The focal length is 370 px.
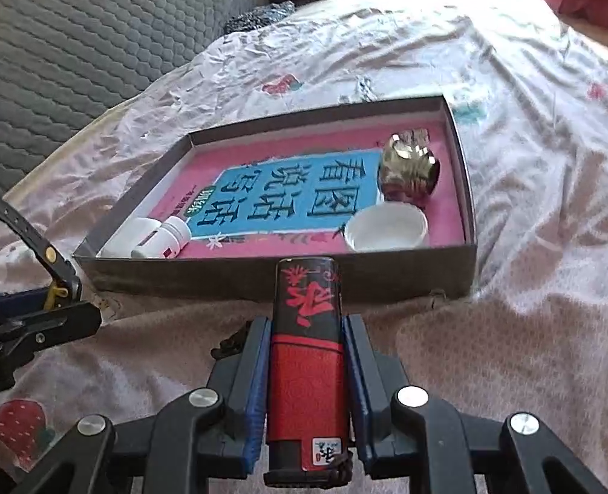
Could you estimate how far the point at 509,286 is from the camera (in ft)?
0.55

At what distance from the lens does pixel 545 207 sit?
0.22m

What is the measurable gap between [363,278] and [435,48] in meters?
0.54

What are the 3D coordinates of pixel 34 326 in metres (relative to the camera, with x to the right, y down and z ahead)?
(-0.129, 0.039, 0.141)

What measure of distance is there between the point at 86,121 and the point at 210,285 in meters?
0.79

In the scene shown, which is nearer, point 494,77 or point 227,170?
point 227,170

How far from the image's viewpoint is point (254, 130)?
40.5 centimetres

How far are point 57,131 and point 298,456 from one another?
2.918 feet

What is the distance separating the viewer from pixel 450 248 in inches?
6.76

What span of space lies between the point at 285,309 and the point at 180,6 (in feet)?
4.50

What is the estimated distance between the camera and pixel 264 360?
0.10 meters

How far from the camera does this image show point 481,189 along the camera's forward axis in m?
0.25

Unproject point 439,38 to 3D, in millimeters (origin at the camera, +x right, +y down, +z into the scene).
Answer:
(250, -383, 574)

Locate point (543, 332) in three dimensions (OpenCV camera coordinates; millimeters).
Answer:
(117, 43, 151)

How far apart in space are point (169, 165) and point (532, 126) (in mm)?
395

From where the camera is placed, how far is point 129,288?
0.884ft

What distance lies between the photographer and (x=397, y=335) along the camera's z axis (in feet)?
0.60

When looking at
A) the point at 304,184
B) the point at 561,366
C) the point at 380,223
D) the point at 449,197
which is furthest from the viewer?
the point at 304,184

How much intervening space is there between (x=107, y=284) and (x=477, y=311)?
272 mm

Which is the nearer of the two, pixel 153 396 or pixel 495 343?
pixel 495 343

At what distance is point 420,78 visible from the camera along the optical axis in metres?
0.47

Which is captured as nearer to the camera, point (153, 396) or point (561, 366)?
point (561, 366)

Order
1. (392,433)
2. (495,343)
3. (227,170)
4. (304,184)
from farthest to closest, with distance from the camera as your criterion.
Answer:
1. (227,170)
2. (304,184)
3. (495,343)
4. (392,433)
